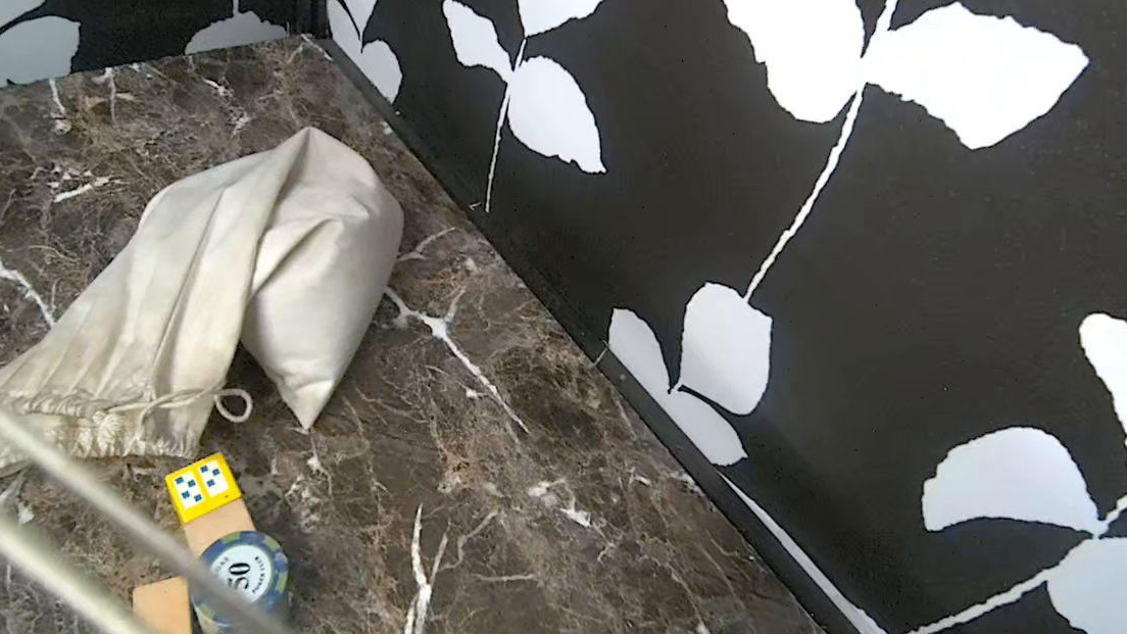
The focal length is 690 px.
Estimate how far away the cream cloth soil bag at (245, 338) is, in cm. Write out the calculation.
True size ≈ 14.1 cm
Opposite edges: (134, 236), (320, 407)
Apparent size = sqrt((320 - 134)^2 + (407 - 236)^2) = 253 px
Distance = focal length * true size / apparent size = 690 * 14.1 / 253 = 38.5 cm
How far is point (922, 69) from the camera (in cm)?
31.7
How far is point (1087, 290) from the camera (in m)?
0.297
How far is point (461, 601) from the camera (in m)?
0.384
